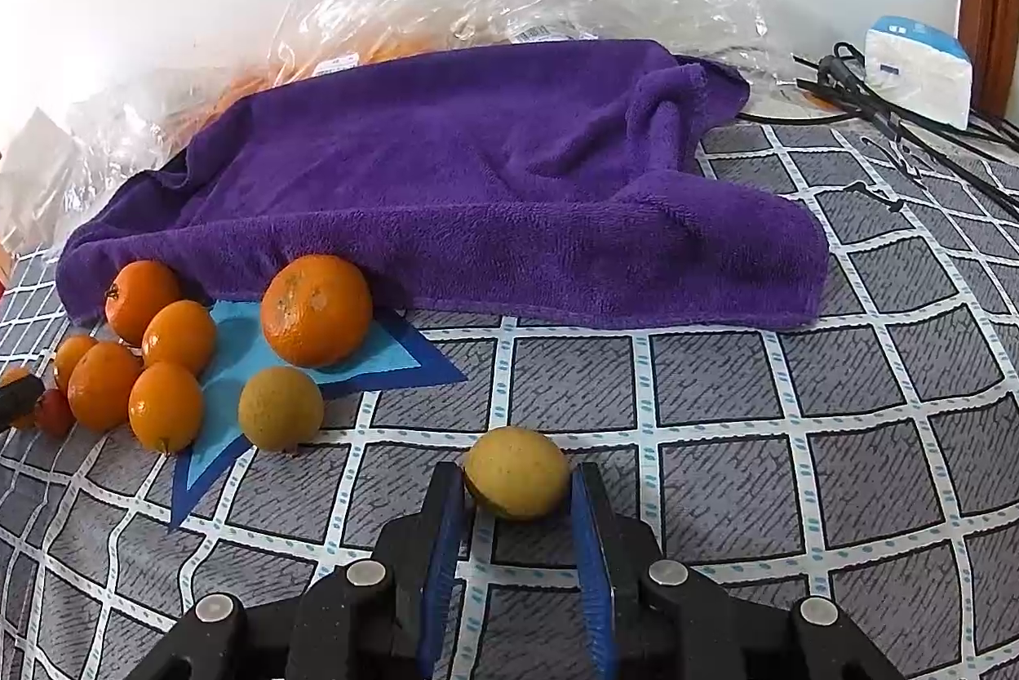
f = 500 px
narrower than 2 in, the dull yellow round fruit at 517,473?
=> Yep
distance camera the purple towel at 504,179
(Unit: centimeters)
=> 21.7 cm
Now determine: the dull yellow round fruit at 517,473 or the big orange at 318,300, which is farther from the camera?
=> The big orange
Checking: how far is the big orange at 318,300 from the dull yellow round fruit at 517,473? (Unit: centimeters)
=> 8.9 cm
